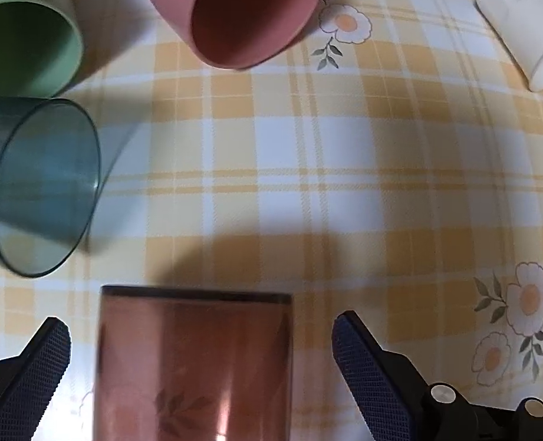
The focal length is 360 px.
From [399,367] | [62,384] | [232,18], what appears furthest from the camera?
[232,18]

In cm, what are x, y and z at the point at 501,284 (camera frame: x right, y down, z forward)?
(11.9, 3.1, 15.7)

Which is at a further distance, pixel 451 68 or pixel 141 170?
pixel 451 68

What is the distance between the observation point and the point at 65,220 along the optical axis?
0.446 ft

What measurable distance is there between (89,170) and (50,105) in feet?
0.15

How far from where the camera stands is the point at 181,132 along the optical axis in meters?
0.16

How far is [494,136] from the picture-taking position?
172 millimetres

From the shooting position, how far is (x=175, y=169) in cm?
15.7

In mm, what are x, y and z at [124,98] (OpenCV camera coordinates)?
(-71, -62, 163)

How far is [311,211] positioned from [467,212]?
0.08 metres

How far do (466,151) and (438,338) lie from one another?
9.3 cm

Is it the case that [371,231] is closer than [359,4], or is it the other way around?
[371,231]

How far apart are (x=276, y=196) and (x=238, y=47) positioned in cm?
7.6

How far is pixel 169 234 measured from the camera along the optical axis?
0.496ft

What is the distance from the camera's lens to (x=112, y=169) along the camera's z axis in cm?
15.5

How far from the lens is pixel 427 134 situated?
0.17 metres

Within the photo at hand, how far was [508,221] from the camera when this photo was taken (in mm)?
163

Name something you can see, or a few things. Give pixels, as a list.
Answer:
- brown cup (193, 425)
